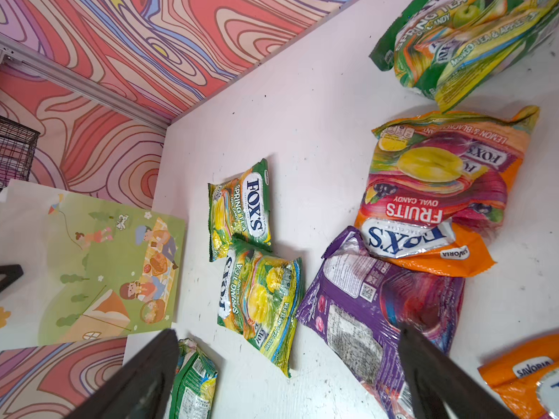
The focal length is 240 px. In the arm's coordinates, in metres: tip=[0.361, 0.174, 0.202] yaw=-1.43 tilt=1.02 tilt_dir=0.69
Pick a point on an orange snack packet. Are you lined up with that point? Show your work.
Orange snack packet: at (541, 387)
Where the gripper would land if lowered straight down: (390, 317)
Gap right in the image ≈ 0.080 m
Gap up in the image ≈ -0.038 m
Image right, in the arm's axes = (cos(yaw), sin(yaw)) = (cos(-1.43), sin(-1.43)) = (0.140, -0.990)
Image up, in the arm's axes = (-sin(yaw), cos(yaw)) = (0.990, 0.140)
Move = gap right × image right + gap up × image up = 0.080 × (0.140, -0.990) + (-0.038) × (0.990, 0.140) = (-0.026, -0.085) m
Target = tip + move = (0.361, 0.174) + (-0.026, -0.085) = (0.335, 0.089) m
Length of the move = √((-0.026)² + (-0.085)²) = 0.089 m
Lined up (within 0.02 m)? 0.089 ≥ 0.02, so no
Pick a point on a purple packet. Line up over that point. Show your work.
Purple packet: at (365, 295)
Where the gripper would land if lowered straight down: (390, 317)
Gap right in the image ≈ -0.018 m
Gap up in the image ≈ 0.016 m
Image right, in the arm's axes = (cos(yaw), sin(yaw)) = (cos(-1.43), sin(-1.43)) = (0.140, -0.990)
Image up, in the arm's axes = (-sin(yaw), cos(yaw)) = (0.990, 0.140)
Move = gap right × image right + gap up × image up = -0.018 × (0.140, -0.990) + 0.016 × (0.990, 0.140) = (0.013, 0.020) m
Target = tip + move = (0.361, 0.174) + (0.013, 0.020) = (0.374, 0.194) m
Length of the move = √(0.013² + 0.020²) = 0.024 m
Lined up to begin with (within 0.02 m)? 0.024 ≥ 0.02, so no
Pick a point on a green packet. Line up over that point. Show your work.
Green packet: at (237, 199)
Where the gripper would land if lowered straight down: (390, 317)
Gap right in the image ≈ -0.212 m
Gap up in the image ≈ 0.151 m
Image right, in the arm's axes = (cos(yaw), sin(yaw)) = (cos(-1.43), sin(-1.43)) = (0.140, -0.990)
Image up, in the arm's axes = (-sin(yaw), cos(yaw)) = (0.990, 0.140)
Move = gap right × image right + gap up × image up = -0.212 × (0.140, -0.990) + 0.151 × (0.990, 0.140) = (0.120, 0.231) m
Target = tip + move = (0.361, 0.174) + (0.120, 0.231) = (0.481, 0.405) m
Length of the move = √(0.120² + 0.231²) = 0.260 m
Lined up to begin with (within 0.02 m)? 0.260 ≥ 0.02, so no
